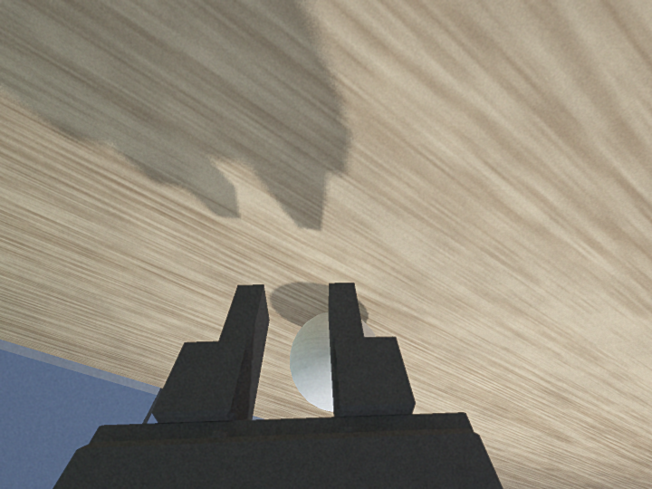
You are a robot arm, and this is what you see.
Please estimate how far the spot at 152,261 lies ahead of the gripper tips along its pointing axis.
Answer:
7.4 cm.
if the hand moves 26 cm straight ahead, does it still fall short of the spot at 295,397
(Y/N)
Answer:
N.
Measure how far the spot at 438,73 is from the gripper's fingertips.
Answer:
10.8 cm.
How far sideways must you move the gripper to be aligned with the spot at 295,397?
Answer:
2.6 cm left.
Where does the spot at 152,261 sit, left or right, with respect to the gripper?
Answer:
Left.
